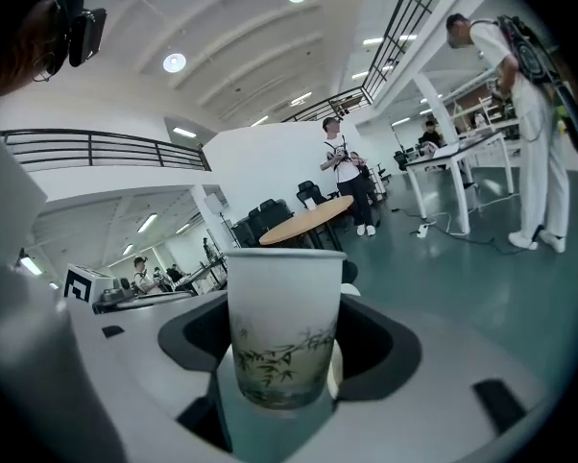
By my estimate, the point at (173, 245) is 6.92m from the camera.
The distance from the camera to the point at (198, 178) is 3.08m.
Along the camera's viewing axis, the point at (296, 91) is 5.12m out.
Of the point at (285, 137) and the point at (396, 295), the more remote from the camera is the point at (285, 137).
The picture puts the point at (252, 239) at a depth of 3.02m.
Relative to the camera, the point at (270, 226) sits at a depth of 2.83m.
